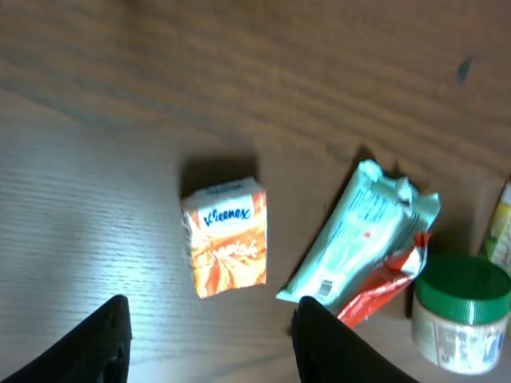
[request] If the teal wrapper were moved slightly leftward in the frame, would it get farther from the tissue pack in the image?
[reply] no
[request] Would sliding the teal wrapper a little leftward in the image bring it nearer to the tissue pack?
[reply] yes
